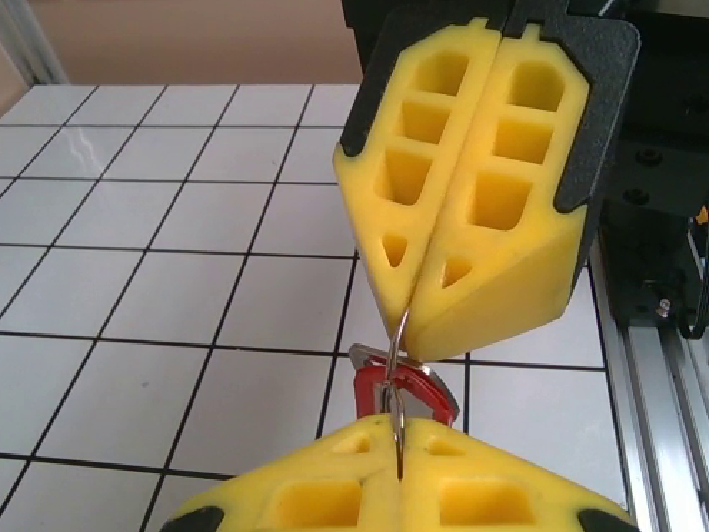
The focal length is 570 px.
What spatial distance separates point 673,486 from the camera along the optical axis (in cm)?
34.2

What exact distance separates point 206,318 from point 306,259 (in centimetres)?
9.9

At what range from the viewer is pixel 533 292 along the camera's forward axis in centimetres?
10.7

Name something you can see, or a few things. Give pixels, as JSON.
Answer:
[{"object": "red plastic tag", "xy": [426, 396]}]

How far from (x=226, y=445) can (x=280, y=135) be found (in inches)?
14.41

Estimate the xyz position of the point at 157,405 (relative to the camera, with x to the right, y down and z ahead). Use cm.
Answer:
(-14.4, 10.2, 42.7)

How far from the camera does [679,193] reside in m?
0.145

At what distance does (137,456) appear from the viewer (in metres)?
0.403

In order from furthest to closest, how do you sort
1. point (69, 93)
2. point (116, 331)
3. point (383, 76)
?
point (69, 93) → point (116, 331) → point (383, 76)

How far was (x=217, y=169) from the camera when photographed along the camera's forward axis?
0.613 metres

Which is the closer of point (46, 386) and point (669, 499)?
point (669, 499)

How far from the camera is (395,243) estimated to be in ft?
0.354

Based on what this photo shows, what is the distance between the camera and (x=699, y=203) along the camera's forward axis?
0.145 m

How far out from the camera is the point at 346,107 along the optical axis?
66.6 centimetres

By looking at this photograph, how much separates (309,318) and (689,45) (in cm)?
37.1

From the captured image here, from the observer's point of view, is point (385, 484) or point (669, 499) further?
point (669, 499)

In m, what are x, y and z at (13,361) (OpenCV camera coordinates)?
(-0.274, 0.076, 0.472)

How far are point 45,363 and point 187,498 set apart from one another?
17.9 cm
